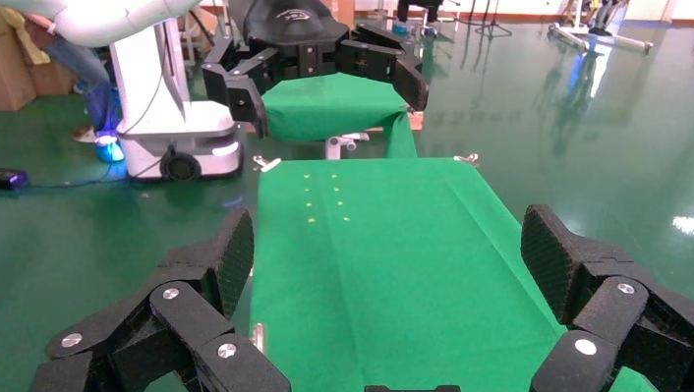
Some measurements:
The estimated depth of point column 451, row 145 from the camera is 241.5 cm.
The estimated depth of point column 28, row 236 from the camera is 166.6 cm.
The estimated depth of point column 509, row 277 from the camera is 76.2 cm.
